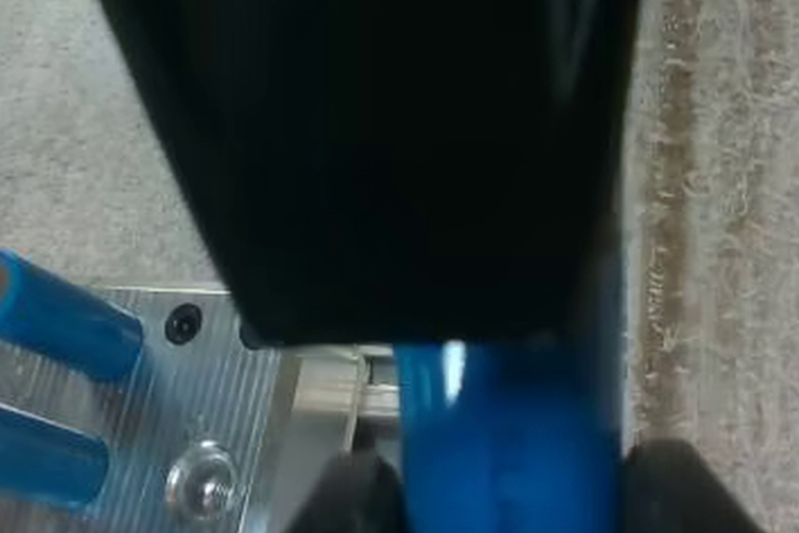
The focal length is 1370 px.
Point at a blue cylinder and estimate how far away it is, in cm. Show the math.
Location: (14, 301)
Opposite edges: (34, 352), (64, 281)
Span in pixels = √((64 - 34)² + (352 - 281)²) = 77 px
Physical span ≈ 1.7 cm
Depth = focal length × physical span / span in pixels = 1370 × 1.7 / 77 = 30.2 cm
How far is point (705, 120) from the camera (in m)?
0.347
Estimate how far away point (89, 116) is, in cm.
43.9
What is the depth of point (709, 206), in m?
0.337
